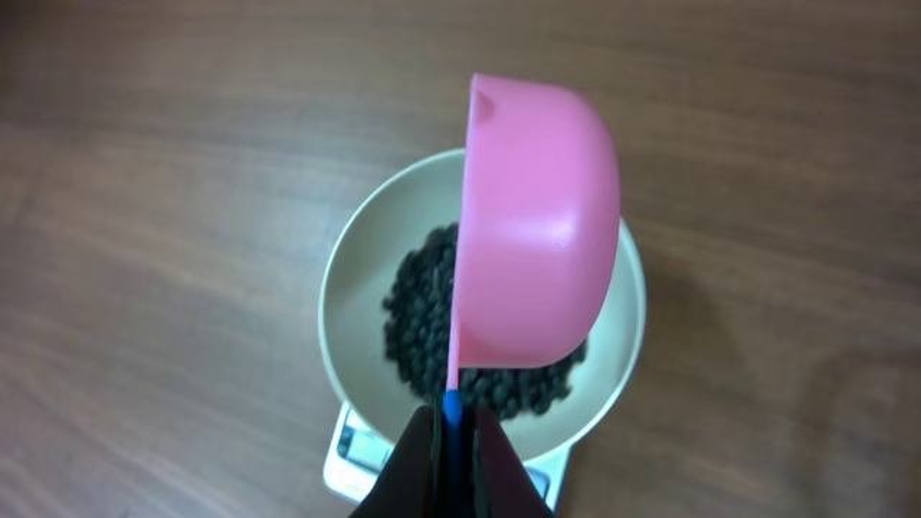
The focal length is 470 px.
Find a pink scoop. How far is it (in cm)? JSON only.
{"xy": [541, 184], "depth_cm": 8.9}
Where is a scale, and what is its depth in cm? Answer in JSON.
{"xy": [360, 451], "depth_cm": 31.4}
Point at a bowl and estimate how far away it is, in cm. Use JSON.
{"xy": [413, 203], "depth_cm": 28.1}
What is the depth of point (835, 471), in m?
0.26
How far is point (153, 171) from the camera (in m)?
0.46
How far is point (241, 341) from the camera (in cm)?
38.2
